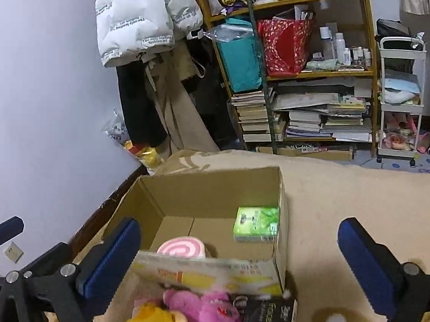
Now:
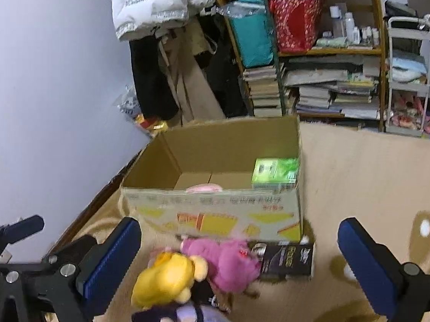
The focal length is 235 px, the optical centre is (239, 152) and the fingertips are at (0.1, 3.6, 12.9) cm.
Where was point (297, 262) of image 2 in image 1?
[277, 318]
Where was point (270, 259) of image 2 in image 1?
[250, 315]
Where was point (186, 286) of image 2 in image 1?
out of view
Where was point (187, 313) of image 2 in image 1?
out of view
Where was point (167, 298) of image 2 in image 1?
out of view
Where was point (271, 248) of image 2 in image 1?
[252, 302]
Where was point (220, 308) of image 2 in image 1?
out of view
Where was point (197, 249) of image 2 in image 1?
[179, 302]
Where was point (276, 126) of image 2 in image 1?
[258, 176]
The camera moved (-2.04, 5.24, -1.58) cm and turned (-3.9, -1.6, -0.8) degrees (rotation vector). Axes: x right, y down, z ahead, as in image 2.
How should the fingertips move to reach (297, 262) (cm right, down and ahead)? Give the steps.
Match in image 1: (277, 318)
Lens distortion: too large to triangulate
Estimated depth ≈ 25.3 cm
Right of the camera ≈ 7.0 cm
Down from the camera ≈ 13.1 cm
From the fingertips = (right, down, depth) − fingertips = (7.0, 13.1, 25.3) − (0.1, 3.6, 12.9) = (6.9, 9.5, 12.4) cm
Between the fingers? no
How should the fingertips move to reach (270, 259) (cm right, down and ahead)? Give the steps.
Match in image 1: (250, 315)
Lens distortion: too large to triangulate
Estimated depth ≈ 26.9 cm
Right of the camera ≈ 3.8 cm
Down from the camera ≈ 13.4 cm
From the fingertips = (right, down, depth) − fingertips = (3.8, 13.4, 26.9) − (0.1, 3.6, 12.9) = (3.7, 9.8, 14.0) cm
Between the fingers? no
